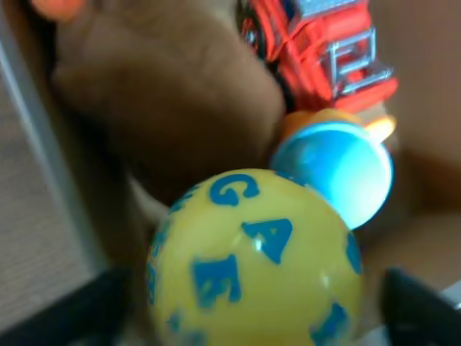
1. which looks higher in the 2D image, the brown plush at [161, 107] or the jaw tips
The brown plush at [161, 107].
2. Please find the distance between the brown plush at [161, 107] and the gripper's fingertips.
6.9 cm.
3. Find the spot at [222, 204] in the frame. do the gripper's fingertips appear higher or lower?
Lower.
